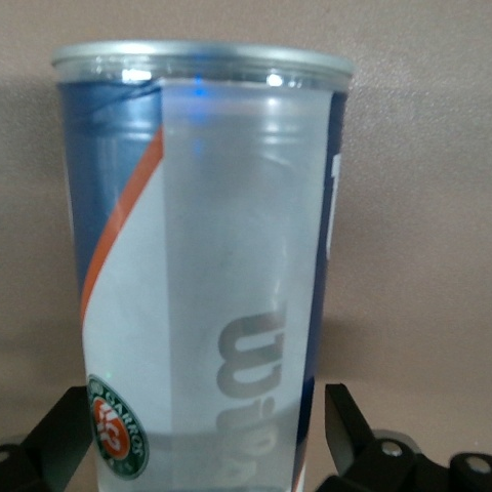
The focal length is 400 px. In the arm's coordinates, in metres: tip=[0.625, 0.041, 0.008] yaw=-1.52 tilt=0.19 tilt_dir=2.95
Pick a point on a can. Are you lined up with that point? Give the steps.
Can: pixel (202, 256)
Going straight down, the gripper lands at: (211, 375)
Gap right in the image ~ 0.006 m, ignoring height (the point only appears left of the landing spot because of the viewpoint)
Gap up in the image ~ 0.075 m
Image right, in the arm's axes = (cos(yaw), sin(yaw)) = (cos(-1.52), sin(-1.52)) = (0.051, -0.999)
Image up, in the arm's axes = (-sin(yaw), cos(yaw)) = (0.999, 0.051)
Move = gap right * image right + gap up * image up = 0.006 * (0.051, -0.999) + 0.075 * (0.999, 0.051) = (0.075, -0.002) m
Target = tip + move = (0.625, 0.041) + (0.075, -0.002) = (0.700, 0.039) m
Distance to move = sqrt(0.075**2 + (-0.002)**2) = 0.075 m
Lined up (within 0.02 m)? 0.075 >= 0.02, so no
